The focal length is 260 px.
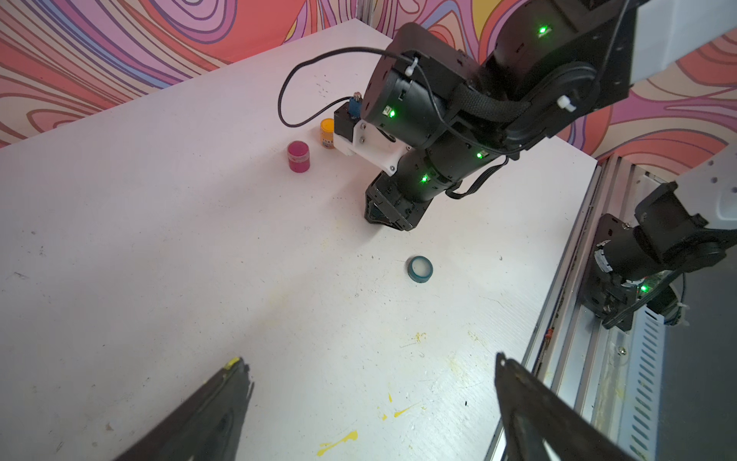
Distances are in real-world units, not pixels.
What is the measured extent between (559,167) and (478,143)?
0.435m

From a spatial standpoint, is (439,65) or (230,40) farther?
(230,40)

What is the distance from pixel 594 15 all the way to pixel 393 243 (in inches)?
11.02

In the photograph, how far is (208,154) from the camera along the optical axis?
405 millimetres

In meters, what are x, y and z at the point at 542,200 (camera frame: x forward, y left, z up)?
(0.467, -0.313, 0.044)

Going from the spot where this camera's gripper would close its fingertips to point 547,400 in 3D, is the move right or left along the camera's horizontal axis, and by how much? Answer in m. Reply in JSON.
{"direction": "right", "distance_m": 0.051}

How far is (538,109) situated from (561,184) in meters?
0.411

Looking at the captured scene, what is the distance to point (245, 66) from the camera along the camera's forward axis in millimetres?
537

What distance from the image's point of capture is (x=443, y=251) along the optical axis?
0.379 metres

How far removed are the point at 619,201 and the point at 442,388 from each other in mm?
498

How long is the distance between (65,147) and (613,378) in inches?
31.33

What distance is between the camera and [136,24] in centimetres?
40.5

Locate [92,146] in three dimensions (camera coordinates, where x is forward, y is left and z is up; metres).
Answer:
(0.380, 0.410, 0.110)

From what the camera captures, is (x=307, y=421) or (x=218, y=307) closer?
(x=307, y=421)

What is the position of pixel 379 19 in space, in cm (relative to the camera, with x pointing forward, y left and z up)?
(73.9, -2.8, 55.5)

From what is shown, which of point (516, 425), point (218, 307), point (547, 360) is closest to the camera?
point (516, 425)

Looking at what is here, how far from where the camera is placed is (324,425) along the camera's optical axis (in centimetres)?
25.7

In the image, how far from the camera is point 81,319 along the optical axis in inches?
10.64

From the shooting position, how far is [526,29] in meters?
0.180

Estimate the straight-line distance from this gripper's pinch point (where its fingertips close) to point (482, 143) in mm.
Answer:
182

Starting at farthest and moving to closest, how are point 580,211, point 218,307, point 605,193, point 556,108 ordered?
point 605,193 > point 580,211 > point 218,307 > point 556,108

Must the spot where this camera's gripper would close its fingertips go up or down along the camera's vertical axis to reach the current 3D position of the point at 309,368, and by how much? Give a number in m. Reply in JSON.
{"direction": "down", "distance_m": 0.094}

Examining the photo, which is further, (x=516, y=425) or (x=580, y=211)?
(x=580, y=211)

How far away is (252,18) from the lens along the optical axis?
53.4cm

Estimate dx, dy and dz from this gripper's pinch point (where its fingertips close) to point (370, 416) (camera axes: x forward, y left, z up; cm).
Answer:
(17.0, -0.1, -13.3)

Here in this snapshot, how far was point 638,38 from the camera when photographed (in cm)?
15.0

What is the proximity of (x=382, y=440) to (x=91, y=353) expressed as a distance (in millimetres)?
302
